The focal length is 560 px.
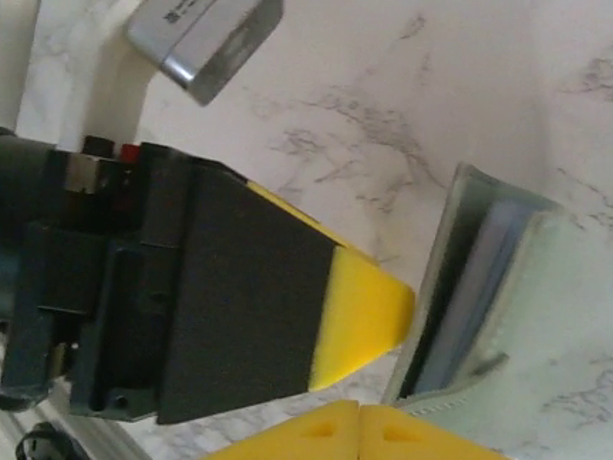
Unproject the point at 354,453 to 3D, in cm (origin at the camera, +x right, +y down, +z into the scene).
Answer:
(0.6, 2.9, 7.2)

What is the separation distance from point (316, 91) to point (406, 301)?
0.16 metres

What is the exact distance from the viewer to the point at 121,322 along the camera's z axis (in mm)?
134

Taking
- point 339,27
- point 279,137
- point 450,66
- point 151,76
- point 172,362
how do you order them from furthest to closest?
point 279,137 > point 339,27 > point 450,66 > point 151,76 > point 172,362

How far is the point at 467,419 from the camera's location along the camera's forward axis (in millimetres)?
206

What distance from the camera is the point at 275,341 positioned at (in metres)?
0.13

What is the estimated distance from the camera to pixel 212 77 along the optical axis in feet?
0.54

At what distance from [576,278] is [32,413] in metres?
0.47

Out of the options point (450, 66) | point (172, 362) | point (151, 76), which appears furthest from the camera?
point (450, 66)

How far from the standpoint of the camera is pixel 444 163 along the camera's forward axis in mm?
224

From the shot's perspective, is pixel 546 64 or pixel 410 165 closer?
pixel 546 64

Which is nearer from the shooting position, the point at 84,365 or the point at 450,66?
the point at 84,365

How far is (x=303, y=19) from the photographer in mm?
291

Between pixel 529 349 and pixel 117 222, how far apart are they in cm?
14.2

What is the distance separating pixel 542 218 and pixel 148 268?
133mm

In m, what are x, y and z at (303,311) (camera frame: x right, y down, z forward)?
(0.000, 0.019, 0.130)

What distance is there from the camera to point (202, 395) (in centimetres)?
13.0

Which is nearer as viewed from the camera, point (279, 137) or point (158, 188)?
point (158, 188)

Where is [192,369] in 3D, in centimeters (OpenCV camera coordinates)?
(-2.5, 3.1, 12.9)

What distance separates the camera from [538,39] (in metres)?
0.20

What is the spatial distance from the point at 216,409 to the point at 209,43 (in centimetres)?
9.6

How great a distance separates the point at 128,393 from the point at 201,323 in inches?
0.98

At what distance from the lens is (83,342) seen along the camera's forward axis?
13.4cm
